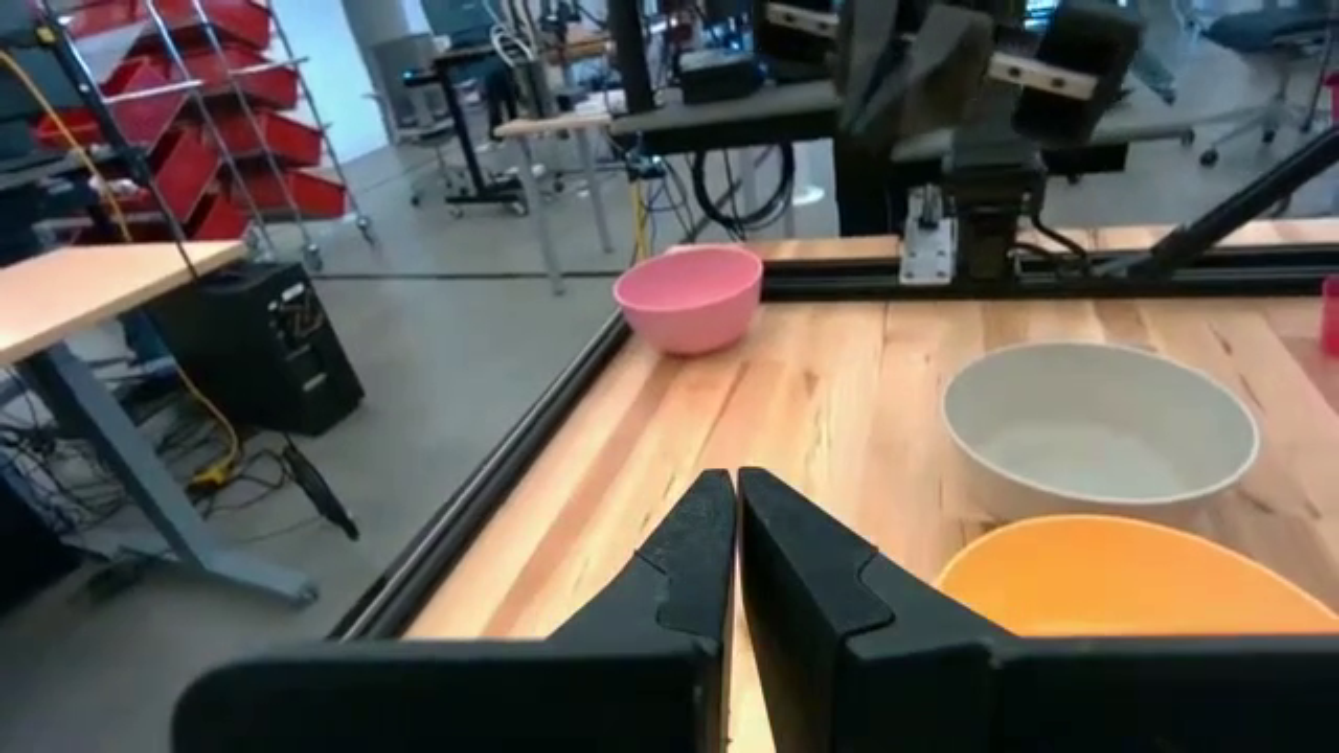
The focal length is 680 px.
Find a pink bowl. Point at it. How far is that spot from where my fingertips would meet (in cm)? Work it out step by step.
Where the fingertips would meet: at (738, 502), depth ≈ 11.0 cm
Pink bowl: at (704, 323), depth ≈ 64.6 cm
Forward = object depth − fingertip depth = 64.6 − 11.0 = 53.6 cm
Right of the fingertips ≈ 1.7 cm
Down from the fingertips ≈ -7.6 cm
Straight-line distance = √(forward² + right² + down²) = √(53.6² + 1.7² + (-7.6)²) = 54.2 cm
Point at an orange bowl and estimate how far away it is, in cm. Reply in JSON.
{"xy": [1068, 574], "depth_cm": 35.2}
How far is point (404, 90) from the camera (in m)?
4.588
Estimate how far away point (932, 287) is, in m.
0.700
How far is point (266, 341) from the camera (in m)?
2.192
